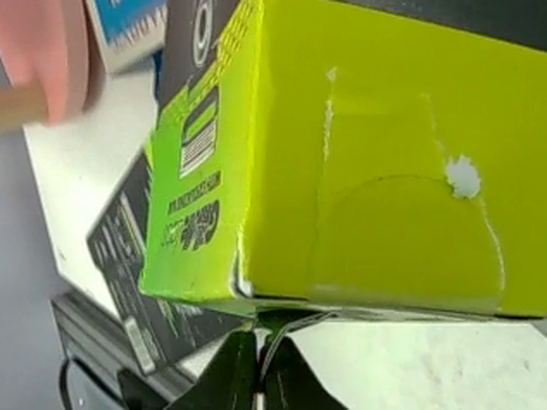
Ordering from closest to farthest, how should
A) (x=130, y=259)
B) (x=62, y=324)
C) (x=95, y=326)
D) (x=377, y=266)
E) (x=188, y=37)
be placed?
1. (x=377, y=266)
2. (x=188, y=37)
3. (x=130, y=259)
4. (x=95, y=326)
5. (x=62, y=324)

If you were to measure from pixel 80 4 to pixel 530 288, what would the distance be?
396 mm

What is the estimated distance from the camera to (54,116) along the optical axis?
0.499m

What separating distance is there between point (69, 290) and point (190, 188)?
26.89 inches

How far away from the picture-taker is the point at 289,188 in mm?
98

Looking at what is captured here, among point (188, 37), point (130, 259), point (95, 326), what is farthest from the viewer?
point (95, 326)

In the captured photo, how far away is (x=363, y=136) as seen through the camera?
101mm

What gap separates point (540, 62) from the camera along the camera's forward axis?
112 millimetres

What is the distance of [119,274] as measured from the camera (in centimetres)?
39.1

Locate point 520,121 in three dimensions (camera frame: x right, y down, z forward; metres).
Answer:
(0.039, -0.013, 0.109)

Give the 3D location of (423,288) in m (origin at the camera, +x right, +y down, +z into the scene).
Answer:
(0.022, 0.013, 0.101)

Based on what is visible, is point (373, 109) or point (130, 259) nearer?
point (373, 109)

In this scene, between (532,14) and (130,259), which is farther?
(130,259)

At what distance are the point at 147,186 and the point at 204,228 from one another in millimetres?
215

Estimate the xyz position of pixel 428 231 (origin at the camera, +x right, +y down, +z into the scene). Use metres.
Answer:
(0.023, 0.004, 0.102)

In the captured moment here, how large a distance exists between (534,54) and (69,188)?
1.799 feet

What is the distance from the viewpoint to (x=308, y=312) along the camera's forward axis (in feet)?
0.378

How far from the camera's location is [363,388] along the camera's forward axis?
0.319 meters

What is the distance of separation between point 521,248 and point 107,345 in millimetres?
584

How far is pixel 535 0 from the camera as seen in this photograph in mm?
113

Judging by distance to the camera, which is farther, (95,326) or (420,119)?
(95,326)

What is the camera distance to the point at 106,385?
676 millimetres
